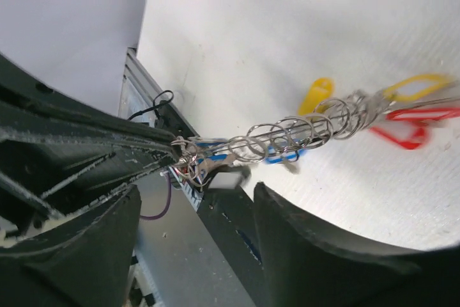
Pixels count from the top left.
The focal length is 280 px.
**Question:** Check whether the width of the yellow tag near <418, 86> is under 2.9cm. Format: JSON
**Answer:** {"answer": true}

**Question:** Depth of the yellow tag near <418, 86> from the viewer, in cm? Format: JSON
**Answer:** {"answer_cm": 21.4}

